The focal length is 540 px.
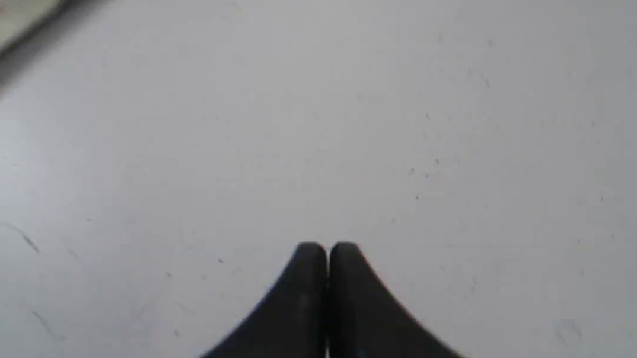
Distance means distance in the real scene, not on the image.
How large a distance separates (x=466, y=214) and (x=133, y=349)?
151 millimetres

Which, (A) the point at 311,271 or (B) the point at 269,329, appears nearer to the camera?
(B) the point at 269,329

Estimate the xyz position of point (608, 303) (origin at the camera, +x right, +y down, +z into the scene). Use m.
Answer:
(0.127, 0.055, 0.238)

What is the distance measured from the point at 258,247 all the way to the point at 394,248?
0.06 meters

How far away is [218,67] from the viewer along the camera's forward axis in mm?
249

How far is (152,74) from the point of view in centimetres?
24.6

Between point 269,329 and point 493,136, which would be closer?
point 269,329

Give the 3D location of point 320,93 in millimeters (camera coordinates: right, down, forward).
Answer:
(1, -40, 248)

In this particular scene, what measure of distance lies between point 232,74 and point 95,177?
0.247 ft

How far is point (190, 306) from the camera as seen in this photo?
0.736 ft

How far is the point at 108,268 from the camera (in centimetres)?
22.6

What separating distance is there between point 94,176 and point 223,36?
0.09 m

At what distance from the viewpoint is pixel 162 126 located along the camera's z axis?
0.24 m

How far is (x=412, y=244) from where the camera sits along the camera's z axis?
233mm

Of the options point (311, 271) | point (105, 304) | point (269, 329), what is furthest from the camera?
point (105, 304)

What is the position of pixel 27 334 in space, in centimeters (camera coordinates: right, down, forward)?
(-11.6, 6.2, 22.0)

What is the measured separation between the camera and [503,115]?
25.3cm

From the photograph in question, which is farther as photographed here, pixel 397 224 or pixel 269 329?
pixel 397 224

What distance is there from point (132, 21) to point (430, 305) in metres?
0.19

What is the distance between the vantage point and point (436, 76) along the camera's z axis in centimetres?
25.6

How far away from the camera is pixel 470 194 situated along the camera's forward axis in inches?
9.52

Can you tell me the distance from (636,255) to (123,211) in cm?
22.7

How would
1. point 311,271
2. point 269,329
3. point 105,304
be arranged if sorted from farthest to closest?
point 105,304
point 311,271
point 269,329
